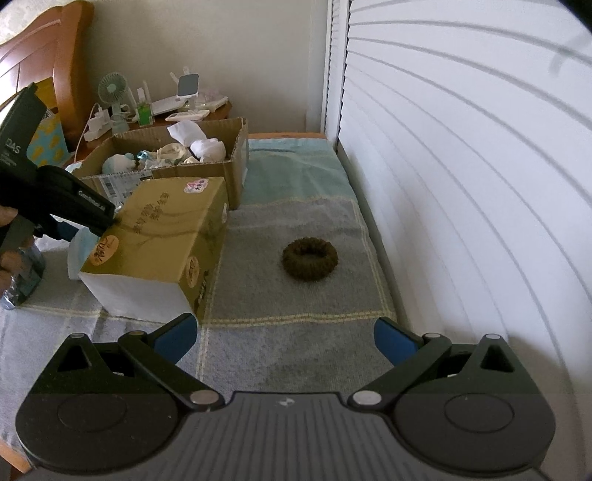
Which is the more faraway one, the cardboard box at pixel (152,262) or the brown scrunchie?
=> The brown scrunchie
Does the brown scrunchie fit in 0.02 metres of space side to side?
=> No
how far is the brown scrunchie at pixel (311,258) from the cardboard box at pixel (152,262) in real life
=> Around 0.132 metres
